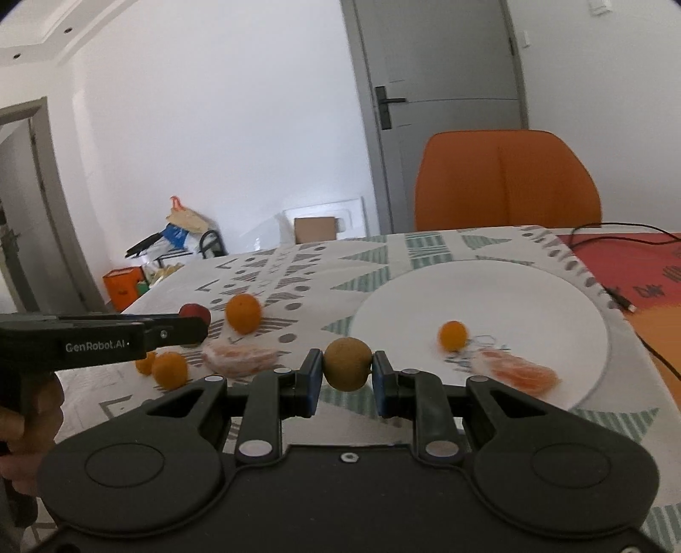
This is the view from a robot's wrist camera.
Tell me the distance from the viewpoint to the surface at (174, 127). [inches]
64.3
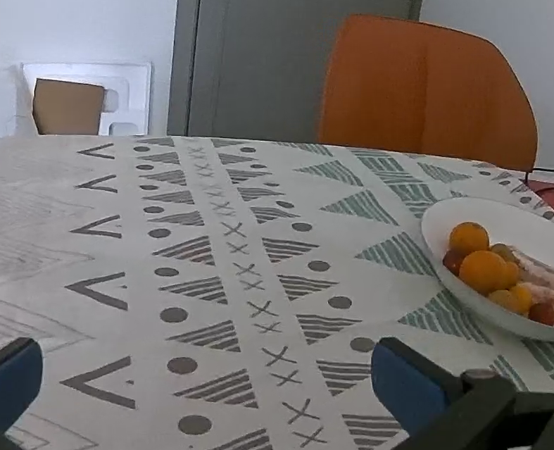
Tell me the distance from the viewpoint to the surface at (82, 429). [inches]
10.0
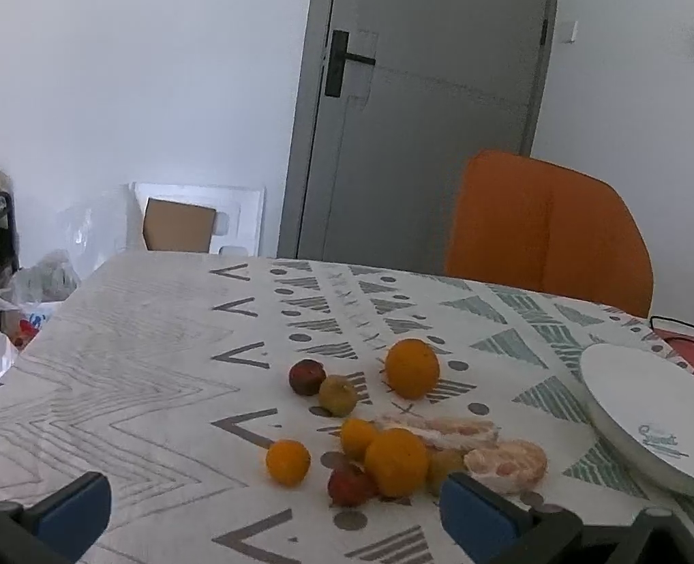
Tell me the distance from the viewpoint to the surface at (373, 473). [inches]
10.5
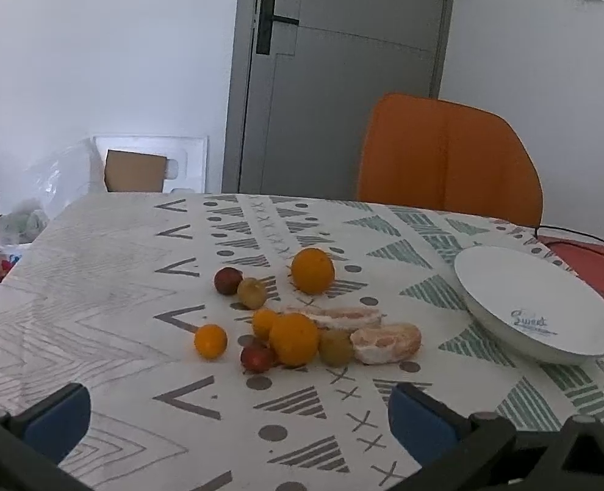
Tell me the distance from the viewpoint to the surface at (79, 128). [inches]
64.2
